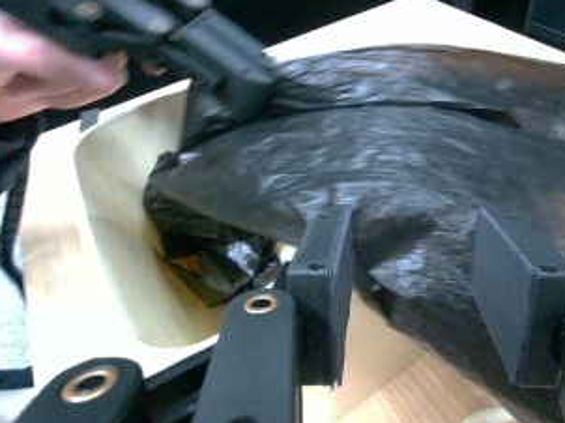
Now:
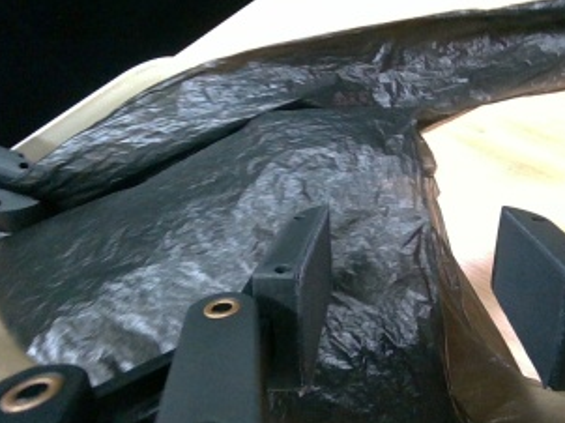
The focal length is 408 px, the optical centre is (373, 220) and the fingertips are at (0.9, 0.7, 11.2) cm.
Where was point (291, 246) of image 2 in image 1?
[514, 183]
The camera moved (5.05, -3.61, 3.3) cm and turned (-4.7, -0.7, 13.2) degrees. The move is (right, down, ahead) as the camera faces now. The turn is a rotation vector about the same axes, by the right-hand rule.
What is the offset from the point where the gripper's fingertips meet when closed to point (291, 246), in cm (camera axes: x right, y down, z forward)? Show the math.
In image 1: (514, 183)
Lens distortion: small
With the camera's turn undone = (514, 183) rotated by (4.7, 0.7, -13.2) degrees = (505, 116)
Shift in x = 505 - 291 = 214 px
Pixels from centre = 505 - 373 = 132 px
Depth = (focal length × move right - pixels from centre × move ahead) / shift = (408 × 5.05 - 132 × 3.3) / 214 = (2060.4 - 435.6) / 214 = 1624.8 / 214 = 7.6 cm
Right of the camera = (x - centre x) × depth / focal length = (291 - 373) × 7.6 / 408 = -1.5 cm
Down from the camera = (y - centre y) × depth / focal length = (246 - 220) × 7.6 / 408 = 0.5 cm
From the fingertips = (right, down, depth) - fingertips = (-1.5, 0.5, 7.6) - (0.9, 0.7, 11.2) = (-2.4, -0.2, -3.6) cm
Is that point where the fingertips would close? maybe
